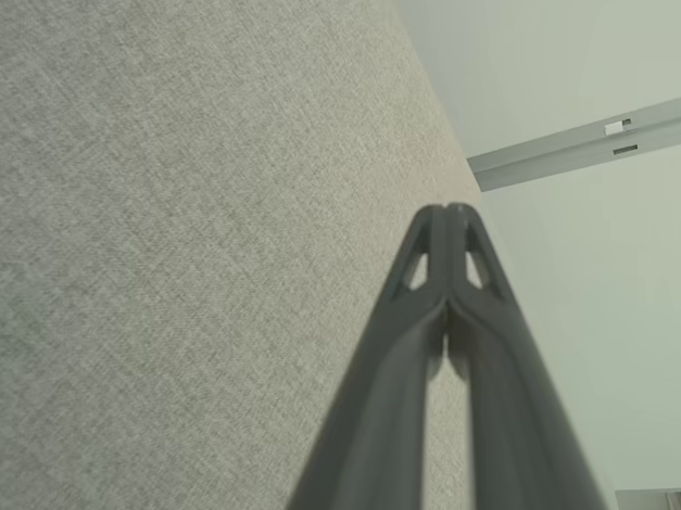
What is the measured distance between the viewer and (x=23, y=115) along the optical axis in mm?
150

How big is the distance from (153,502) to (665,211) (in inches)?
32.32

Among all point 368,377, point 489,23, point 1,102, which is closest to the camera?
point 368,377

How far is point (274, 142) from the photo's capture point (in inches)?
9.00

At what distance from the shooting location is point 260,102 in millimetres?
225

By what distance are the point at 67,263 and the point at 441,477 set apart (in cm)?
22.0

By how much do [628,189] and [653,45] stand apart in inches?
9.09

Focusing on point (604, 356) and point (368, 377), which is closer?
point (368, 377)

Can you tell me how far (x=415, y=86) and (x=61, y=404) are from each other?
1.047 feet

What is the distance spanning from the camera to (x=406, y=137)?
1.126 ft

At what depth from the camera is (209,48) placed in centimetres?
20.6

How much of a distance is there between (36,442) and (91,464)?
0.64 inches

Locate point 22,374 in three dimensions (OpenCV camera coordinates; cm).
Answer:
(-7.6, 2.8, 14.4)

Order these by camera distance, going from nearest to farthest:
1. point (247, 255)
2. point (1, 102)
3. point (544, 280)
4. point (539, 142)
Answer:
point (1, 102), point (247, 255), point (539, 142), point (544, 280)

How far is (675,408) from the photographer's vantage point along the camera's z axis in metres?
1.03

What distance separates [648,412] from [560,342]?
0.28m

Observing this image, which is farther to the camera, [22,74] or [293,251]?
[293,251]

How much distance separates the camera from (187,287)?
0.18 metres

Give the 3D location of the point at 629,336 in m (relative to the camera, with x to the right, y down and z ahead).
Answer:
(0.540, 0.157, 0.938)

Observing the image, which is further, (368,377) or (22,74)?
(22,74)

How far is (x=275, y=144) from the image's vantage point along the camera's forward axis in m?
0.23

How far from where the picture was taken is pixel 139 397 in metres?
0.17

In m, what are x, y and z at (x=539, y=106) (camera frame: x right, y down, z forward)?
(0.283, -0.211, 0.702)
